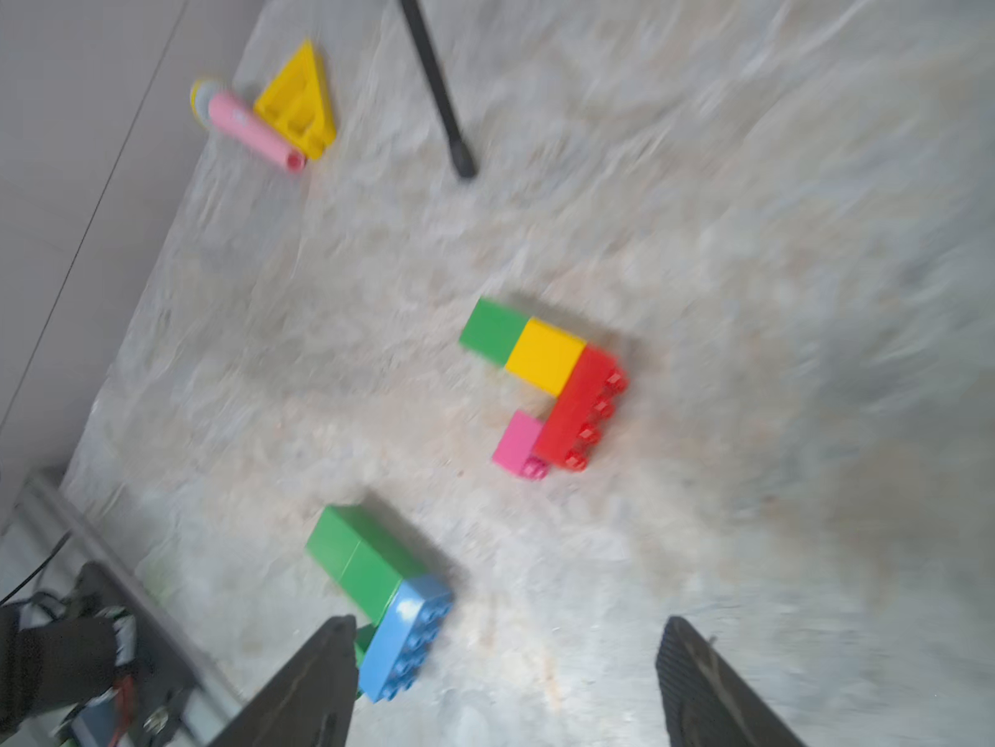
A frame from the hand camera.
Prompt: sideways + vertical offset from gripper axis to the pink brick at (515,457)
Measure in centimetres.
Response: 0.4 right; 4.9 down

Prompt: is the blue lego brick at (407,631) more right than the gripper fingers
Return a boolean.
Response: False

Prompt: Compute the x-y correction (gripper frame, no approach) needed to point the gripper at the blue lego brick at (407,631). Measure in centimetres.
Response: 5.8 left; 13.6 down

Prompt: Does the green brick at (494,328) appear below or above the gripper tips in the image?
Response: Above

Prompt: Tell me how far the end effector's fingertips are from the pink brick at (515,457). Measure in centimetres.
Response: 14.4

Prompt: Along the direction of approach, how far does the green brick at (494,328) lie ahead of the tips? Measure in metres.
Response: 0.186

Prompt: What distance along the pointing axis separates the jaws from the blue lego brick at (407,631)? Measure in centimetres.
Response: 9.7

